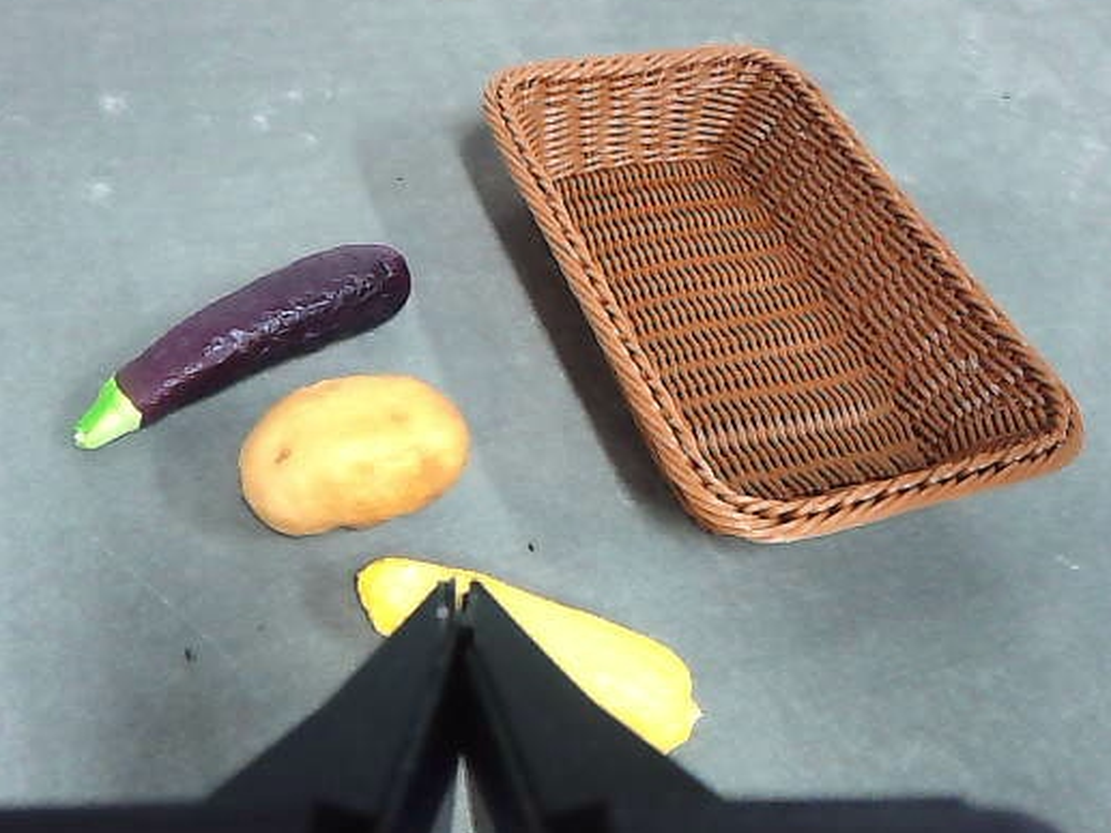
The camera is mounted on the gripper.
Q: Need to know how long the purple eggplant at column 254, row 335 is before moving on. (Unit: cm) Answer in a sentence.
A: Measured end to end, the purple eggplant at column 254, row 335 is approximately 15.8 centimetres.
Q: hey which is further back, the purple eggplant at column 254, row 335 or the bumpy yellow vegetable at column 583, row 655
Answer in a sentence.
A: From the camera's viewpoint, the farther of the purple eggplant at column 254, row 335 and the bumpy yellow vegetable at column 583, row 655 is the purple eggplant.
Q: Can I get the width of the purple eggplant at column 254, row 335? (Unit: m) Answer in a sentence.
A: The width of the purple eggplant at column 254, row 335 is 0.037 metres.
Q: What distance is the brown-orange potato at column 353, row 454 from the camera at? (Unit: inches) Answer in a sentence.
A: The camera sees the brown-orange potato at column 353, row 454 at a depth of 14.9 inches.
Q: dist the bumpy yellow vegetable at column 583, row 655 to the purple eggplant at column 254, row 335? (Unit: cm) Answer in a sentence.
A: The straight-line distance between the bumpy yellow vegetable at column 583, row 655 and the purple eggplant at column 254, row 335 is 20.1 centimetres.
